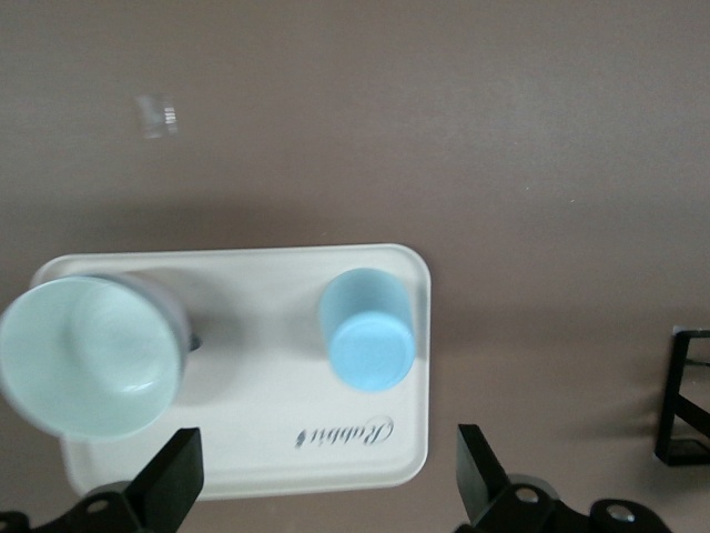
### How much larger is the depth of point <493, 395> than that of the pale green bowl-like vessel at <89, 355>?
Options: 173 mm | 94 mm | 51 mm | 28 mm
51 mm

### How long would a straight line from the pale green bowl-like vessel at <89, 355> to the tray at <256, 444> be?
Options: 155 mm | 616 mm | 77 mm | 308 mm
155 mm

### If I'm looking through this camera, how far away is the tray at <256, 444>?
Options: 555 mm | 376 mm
376 mm

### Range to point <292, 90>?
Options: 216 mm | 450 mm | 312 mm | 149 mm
312 mm

